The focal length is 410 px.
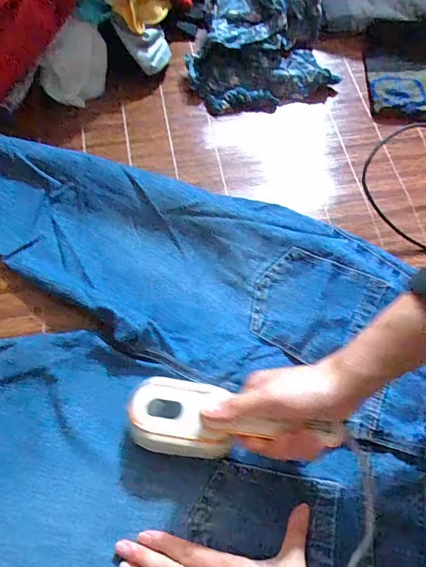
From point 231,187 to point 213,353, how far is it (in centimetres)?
23.3

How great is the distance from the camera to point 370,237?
21.06 inches

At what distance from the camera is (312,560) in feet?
1.263

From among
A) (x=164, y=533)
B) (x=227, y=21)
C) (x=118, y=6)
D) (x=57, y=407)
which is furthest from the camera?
(x=227, y=21)

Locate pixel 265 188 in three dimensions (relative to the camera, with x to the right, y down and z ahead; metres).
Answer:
(0.071, -0.129, 0.562)

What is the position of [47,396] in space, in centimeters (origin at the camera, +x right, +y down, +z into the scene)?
(-17.5, 11.9, 43.6)

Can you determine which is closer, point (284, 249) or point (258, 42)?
point (284, 249)

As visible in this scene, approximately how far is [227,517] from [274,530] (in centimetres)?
4.7

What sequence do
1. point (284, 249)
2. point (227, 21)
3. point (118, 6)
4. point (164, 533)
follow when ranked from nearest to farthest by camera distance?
point (164, 533) → point (284, 249) → point (118, 6) → point (227, 21)

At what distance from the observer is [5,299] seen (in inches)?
19.10

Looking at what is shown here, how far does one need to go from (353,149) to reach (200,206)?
0.832 ft

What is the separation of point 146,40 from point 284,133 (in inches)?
9.32

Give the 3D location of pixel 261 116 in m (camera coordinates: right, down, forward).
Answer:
(0.071, -0.243, 0.605)

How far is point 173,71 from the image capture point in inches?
25.63

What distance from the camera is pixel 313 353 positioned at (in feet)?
1.514

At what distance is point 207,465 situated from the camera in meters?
0.424

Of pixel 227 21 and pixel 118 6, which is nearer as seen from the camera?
pixel 118 6

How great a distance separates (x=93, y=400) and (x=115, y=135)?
368 mm

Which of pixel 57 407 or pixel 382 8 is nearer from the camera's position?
pixel 57 407

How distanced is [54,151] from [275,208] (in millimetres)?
290

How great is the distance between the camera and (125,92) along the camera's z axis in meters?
0.620

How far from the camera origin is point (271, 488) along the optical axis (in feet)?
1.367

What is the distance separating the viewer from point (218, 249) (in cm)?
50.4
